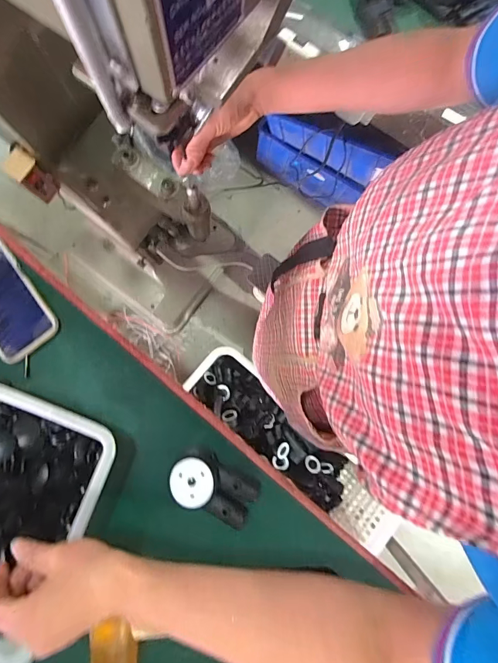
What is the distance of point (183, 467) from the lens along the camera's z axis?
450 mm

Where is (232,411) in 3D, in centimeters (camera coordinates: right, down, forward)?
(-6.0, 22.4, 121.7)

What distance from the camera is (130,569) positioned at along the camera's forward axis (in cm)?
36.7

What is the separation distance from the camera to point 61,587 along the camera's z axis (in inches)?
13.67

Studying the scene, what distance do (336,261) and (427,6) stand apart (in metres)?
0.657

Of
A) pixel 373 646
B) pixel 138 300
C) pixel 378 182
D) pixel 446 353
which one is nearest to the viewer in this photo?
pixel 446 353

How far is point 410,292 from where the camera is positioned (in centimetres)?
23.0

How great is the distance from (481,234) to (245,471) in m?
0.400

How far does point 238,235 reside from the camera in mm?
1369

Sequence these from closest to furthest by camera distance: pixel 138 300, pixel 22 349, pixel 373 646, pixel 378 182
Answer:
pixel 378 182
pixel 373 646
pixel 22 349
pixel 138 300

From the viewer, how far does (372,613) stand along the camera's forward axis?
0.354 meters

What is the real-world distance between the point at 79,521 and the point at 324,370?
296mm

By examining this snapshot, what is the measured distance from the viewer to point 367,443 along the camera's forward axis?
0.279 m

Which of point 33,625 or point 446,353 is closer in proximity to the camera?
point 446,353

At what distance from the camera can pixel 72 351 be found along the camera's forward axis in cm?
48.0

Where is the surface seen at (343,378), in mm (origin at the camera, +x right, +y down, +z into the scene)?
(76, 32, 322)

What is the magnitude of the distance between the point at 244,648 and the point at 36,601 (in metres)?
0.178

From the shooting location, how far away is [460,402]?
0.650 feet

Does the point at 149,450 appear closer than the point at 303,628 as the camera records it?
No

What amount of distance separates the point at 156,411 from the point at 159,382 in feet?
0.117

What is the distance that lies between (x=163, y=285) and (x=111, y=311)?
267mm

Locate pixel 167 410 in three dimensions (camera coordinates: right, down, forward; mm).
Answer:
(-110, 93, 497)

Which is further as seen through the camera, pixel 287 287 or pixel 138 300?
pixel 138 300
